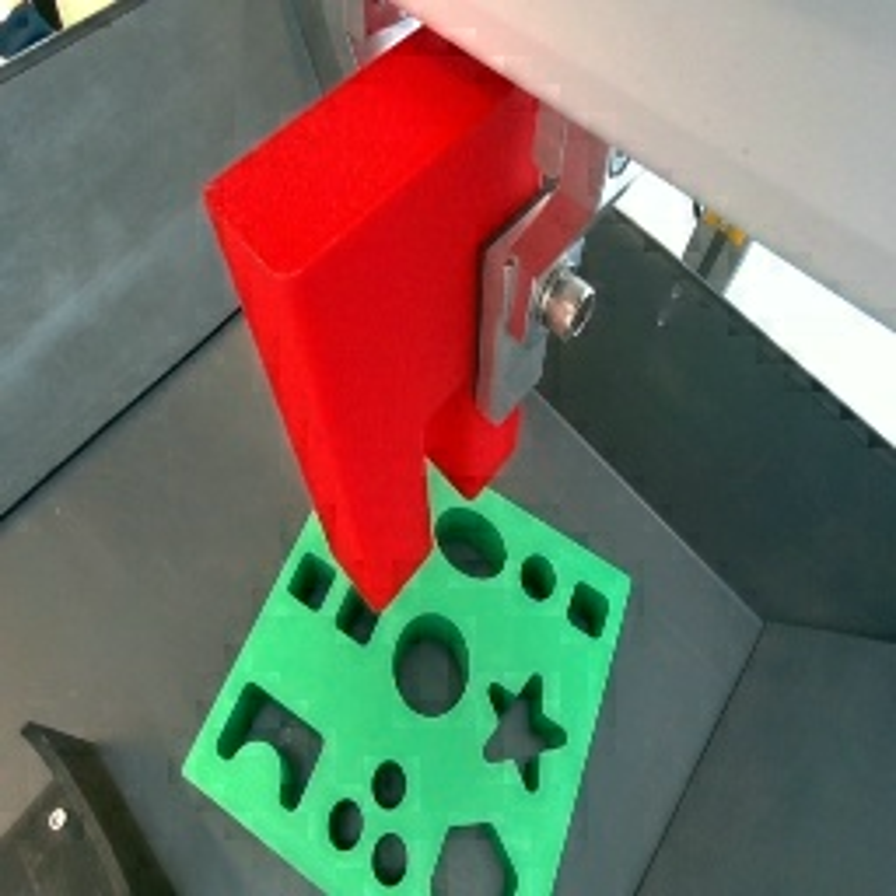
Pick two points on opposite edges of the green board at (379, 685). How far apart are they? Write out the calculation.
True span ≈ 24.0 cm
Opposite edges: (242, 649), (590, 742)
Span in the image = √((590 - 242)² + (742 - 649)²) = 360 px
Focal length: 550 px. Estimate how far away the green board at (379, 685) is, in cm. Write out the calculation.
Distance from the camera = focal length × true span / span in the image = 550 × 24.0 / 360 = 36.7 cm
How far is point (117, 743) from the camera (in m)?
0.393
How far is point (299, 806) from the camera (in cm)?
34.0
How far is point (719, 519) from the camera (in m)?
0.441
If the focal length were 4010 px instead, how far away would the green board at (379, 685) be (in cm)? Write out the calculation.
Distance from the camera = focal length × true span / span in the image = 4010 × 24.0 / 360 = 267.3 cm
